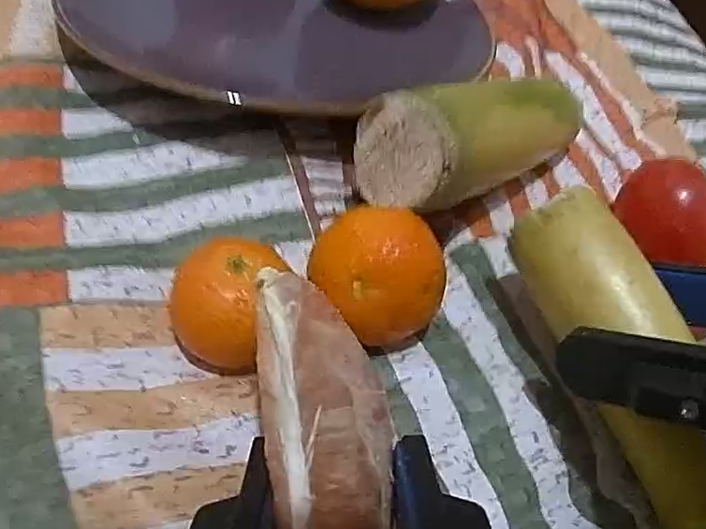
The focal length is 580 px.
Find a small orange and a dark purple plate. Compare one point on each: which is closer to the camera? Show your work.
Small orange: pixel (380, 265), depth ~ 14.1 cm
Dark purple plate: pixel (272, 40), depth ~ 21.7 cm
Depths: 14.1 < 21.7
Answer: small orange
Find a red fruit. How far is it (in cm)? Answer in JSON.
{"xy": [671, 210], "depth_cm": 18.5}
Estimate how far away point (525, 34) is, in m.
0.256
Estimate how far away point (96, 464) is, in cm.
12.2
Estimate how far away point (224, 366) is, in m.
0.140
